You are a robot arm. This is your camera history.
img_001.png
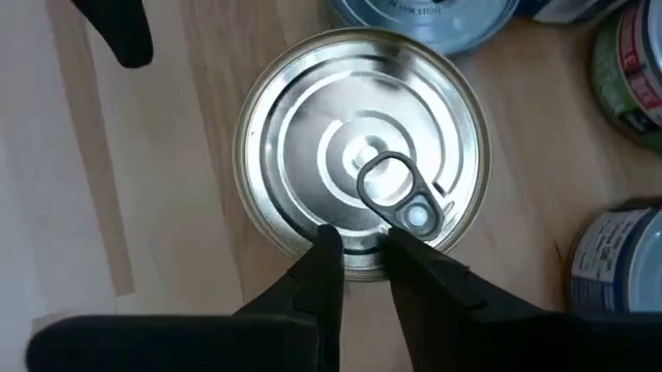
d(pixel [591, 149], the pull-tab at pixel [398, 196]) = 0.095 m.
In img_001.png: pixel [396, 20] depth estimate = 0.130 m.
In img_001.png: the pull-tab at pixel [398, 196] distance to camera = 0.115 m.
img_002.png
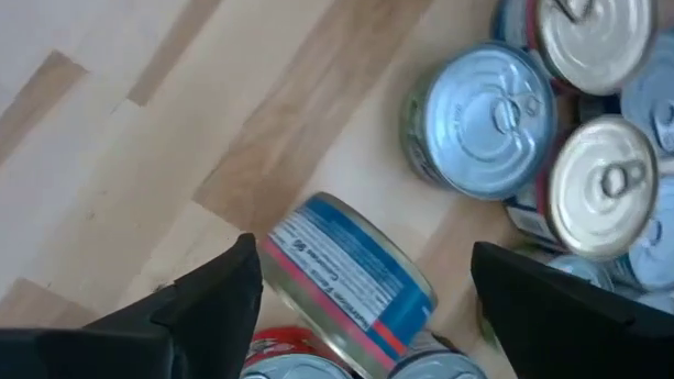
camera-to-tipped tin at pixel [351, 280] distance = 0.132 m.
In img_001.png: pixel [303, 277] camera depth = 0.073 m.
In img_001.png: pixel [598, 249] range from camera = 0.126 m.
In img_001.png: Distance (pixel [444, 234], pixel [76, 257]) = 0.137 m.
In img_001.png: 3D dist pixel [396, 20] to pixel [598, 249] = 0.116 m.
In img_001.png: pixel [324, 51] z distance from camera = 0.116 m.
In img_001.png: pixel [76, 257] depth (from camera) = 0.127 m.
